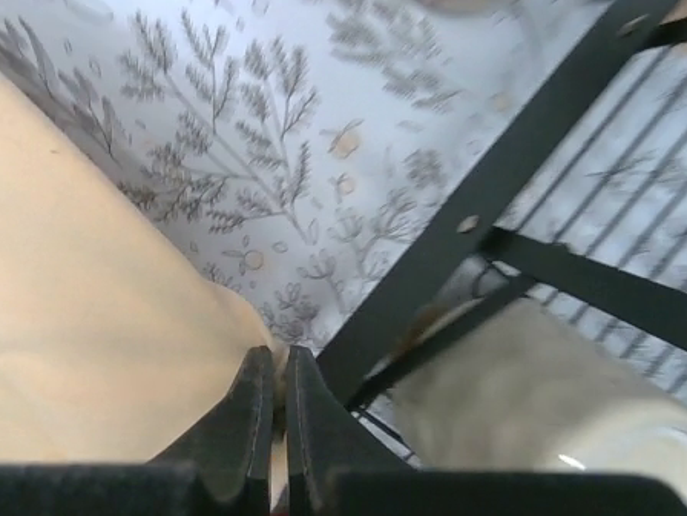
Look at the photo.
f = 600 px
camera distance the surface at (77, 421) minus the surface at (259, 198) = -6.9 cm
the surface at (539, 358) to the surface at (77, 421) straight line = 17.0 cm
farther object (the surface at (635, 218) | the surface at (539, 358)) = the surface at (635, 218)
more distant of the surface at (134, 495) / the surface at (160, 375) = the surface at (160, 375)
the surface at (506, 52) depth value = 28.8 cm
